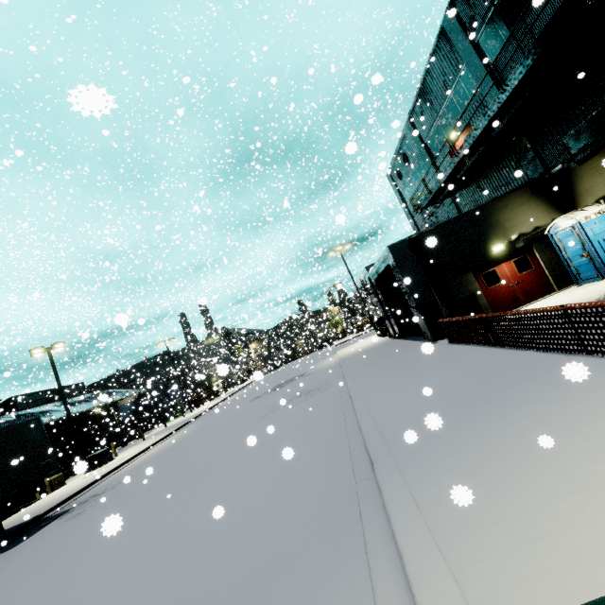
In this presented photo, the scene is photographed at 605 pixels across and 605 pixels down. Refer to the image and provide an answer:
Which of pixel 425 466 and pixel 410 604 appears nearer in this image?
pixel 410 604

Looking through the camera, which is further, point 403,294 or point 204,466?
point 403,294

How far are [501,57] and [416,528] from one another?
1914 cm

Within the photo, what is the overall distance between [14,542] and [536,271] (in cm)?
2478

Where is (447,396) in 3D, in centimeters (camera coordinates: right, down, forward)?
(316, 205, 658)

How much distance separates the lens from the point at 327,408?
1133 centimetres

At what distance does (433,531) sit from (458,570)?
521 millimetres

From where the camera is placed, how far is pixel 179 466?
1258 cm

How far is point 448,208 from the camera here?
23.6 metres

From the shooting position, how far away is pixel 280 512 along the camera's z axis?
535 centimetres

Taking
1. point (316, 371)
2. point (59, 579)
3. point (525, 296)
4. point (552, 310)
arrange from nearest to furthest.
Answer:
point (552, 310)
point (59, 579)
point (525, 296)
point (316, 371)

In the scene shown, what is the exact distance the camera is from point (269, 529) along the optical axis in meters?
4.97

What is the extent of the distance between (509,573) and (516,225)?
1548cm

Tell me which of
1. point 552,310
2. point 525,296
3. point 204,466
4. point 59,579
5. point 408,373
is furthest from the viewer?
point 525,296

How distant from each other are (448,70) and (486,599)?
900 inches

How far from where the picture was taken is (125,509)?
31.9ft

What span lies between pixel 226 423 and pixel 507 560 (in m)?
18.4

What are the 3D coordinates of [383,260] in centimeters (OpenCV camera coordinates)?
(452, -235, 1691)

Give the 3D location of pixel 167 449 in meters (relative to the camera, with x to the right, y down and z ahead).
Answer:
(-8.28, 9.04, 18.59)

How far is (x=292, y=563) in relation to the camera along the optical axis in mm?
3945

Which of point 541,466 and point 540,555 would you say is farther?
point 541,466

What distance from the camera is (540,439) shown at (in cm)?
344

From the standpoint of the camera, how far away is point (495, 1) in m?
13.1
